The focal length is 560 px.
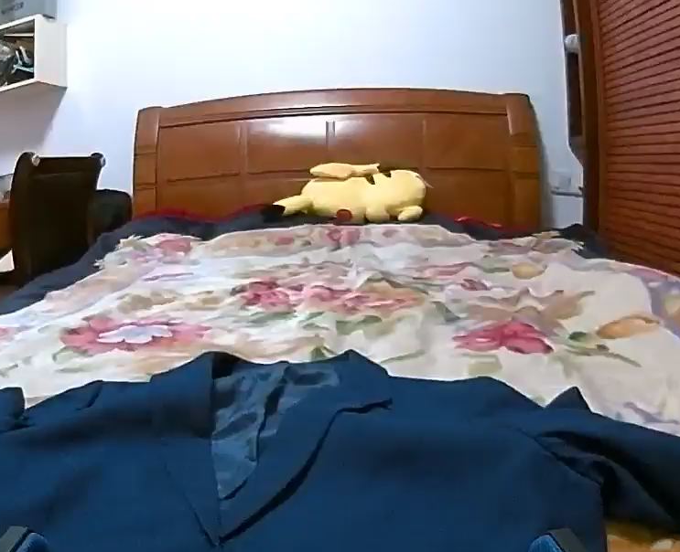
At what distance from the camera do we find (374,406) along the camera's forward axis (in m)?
0.444

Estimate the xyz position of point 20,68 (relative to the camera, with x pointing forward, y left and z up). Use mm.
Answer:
(1782, 1148, 830)

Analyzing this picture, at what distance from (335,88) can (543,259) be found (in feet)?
3.356

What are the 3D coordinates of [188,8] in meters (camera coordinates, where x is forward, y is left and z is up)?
(1.907, 0.529, 1.021)

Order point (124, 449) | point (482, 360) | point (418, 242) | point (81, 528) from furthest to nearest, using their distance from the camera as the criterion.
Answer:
point (418, 242) → point (482, 360) → point (124, 449) → point (81, 528)

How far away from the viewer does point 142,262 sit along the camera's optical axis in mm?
1395

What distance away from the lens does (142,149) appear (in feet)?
6.339

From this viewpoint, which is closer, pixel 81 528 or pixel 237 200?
pixel 81 528

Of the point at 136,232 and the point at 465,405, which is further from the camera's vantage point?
the point at 136,232

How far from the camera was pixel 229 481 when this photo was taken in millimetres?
346

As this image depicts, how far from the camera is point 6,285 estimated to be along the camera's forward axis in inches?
58.21

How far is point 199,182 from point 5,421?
1.601 metres

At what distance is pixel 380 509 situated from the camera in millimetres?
320

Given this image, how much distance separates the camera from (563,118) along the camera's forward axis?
6.283ft

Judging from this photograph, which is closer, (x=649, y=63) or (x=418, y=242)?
(x=649, y=63)

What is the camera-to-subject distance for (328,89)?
76.25 inches

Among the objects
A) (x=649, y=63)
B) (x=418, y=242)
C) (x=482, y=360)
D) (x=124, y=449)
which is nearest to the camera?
(x=124, y=449)

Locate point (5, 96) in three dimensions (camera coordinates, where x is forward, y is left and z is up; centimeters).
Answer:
(185.7, 125.9, 75.6)

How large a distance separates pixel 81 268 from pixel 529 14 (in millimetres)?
1735

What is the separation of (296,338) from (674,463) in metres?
0.518

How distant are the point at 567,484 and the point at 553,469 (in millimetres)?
14

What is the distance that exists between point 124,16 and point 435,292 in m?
1.703

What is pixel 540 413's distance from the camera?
15.27 inches
